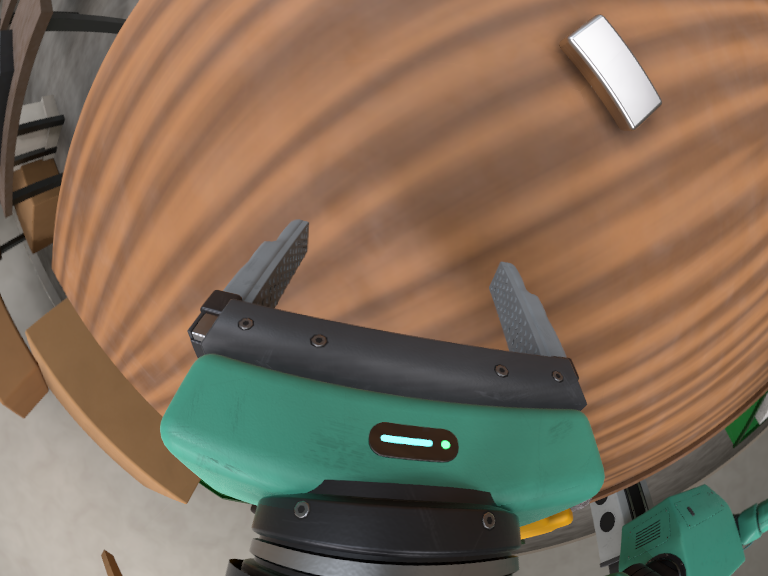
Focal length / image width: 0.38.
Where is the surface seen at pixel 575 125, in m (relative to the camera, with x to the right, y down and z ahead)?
(0.119, -0.101, 0.133)

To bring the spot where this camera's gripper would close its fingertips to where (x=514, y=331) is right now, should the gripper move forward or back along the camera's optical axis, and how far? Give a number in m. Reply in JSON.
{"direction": "back", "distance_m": 0.035}

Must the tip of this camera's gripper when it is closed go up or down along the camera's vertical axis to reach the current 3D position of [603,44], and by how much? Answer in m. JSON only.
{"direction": "up", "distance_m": 0.121}

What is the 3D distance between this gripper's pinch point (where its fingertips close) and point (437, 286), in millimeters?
49

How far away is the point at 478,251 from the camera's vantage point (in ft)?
0.605

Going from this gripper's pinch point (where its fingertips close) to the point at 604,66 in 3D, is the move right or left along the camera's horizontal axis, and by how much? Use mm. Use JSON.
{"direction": "right", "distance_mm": 114}

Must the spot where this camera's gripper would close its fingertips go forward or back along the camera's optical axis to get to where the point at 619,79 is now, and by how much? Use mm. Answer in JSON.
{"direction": "back", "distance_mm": 66}

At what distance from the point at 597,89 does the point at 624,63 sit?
0.028 metres

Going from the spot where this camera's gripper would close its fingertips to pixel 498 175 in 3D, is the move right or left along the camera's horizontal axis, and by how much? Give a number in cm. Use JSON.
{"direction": "right", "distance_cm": 5.8}

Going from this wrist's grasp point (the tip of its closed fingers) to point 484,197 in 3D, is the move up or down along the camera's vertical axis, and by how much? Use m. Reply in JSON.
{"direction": "up", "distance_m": 0.037}

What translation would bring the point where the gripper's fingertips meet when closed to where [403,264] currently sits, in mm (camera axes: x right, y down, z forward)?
(2, 3, 34)

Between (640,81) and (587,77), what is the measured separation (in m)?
0.037

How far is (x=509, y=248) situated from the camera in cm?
18.0

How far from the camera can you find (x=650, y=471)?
0.298 m

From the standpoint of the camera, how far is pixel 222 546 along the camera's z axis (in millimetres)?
2311

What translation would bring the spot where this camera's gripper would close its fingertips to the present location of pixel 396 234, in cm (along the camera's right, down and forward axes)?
(-0.3, -1.6, 2.5)

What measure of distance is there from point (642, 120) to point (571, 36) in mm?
66

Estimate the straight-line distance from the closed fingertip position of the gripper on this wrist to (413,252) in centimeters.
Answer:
3.0

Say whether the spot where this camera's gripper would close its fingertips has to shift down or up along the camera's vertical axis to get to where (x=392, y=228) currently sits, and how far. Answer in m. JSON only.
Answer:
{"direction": "up", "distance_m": 0.020}

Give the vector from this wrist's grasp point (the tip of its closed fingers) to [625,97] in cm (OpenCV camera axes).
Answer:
(13.0, -9.3, -6.1)
